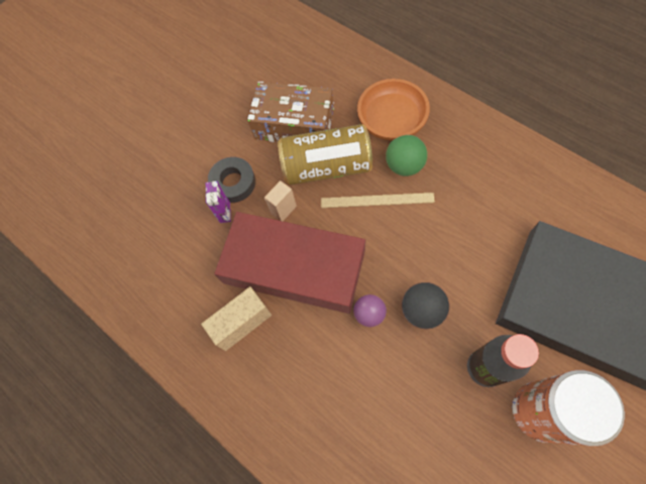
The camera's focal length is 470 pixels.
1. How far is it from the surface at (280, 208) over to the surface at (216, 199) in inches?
About 3.3 in
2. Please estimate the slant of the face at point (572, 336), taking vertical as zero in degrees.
About 90°
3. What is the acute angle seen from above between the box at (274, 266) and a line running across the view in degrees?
About 15°
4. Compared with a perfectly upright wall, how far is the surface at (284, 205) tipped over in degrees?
About 1°
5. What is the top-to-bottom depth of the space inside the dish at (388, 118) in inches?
About 0.7 in
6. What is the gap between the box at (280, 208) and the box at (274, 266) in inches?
About 0.6 in
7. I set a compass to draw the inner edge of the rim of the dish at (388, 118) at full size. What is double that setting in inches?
About 3.7 in
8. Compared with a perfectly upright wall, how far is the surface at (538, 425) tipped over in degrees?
About 0°
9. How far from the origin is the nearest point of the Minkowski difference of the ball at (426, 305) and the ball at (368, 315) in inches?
About 0.8 in
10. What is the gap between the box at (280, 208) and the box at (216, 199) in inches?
About 2.3 in
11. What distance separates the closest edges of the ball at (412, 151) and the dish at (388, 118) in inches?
About 0.3 in
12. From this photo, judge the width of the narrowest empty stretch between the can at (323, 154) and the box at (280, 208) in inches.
About 0.4 in
